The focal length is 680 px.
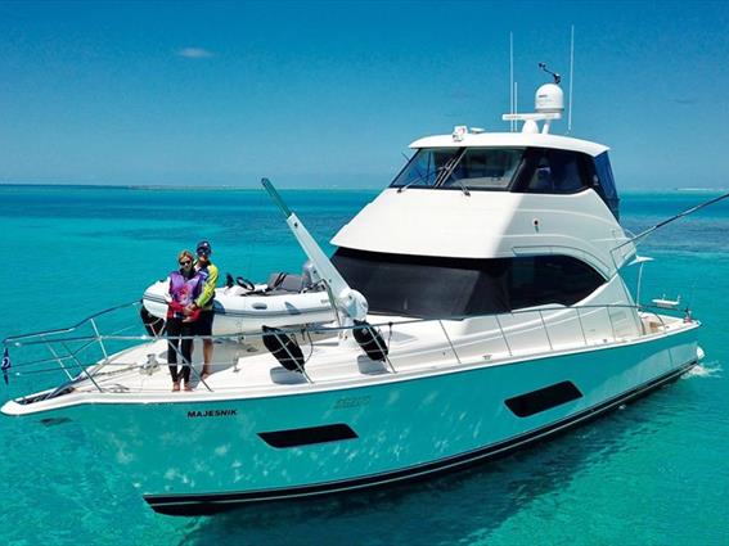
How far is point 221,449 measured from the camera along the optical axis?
672cm

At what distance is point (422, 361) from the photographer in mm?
7717

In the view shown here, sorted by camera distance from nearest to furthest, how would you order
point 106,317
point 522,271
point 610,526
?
1. point 610,526
2. point 522,271
3. point 106,317

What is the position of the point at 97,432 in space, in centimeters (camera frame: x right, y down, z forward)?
(-254, 151, 641)

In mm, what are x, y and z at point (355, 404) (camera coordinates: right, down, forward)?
(-94, 1354, 7035)

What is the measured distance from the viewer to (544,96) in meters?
11.7

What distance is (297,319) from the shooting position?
8116mm

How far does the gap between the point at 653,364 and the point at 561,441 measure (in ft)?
8.01

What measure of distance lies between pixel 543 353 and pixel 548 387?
0.59m

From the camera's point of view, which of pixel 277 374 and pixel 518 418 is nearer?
pixel 277 374

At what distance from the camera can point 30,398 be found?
21.1 ft

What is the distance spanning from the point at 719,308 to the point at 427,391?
50.7ft

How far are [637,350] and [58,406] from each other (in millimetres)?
8014

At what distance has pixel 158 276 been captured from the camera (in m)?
26.6

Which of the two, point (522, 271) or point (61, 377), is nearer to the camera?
point (522, 271)

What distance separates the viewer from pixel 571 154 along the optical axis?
1036 centimetres

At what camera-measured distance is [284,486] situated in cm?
713

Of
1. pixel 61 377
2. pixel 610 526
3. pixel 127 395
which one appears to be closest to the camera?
pixel 127 395

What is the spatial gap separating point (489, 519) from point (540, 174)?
15.7 ft

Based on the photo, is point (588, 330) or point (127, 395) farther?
point (588, 330)

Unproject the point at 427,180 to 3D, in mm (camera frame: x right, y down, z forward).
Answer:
(927, -1365, 10080)

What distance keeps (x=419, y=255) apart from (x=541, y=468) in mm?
3210

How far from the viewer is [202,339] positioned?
23.7 feet
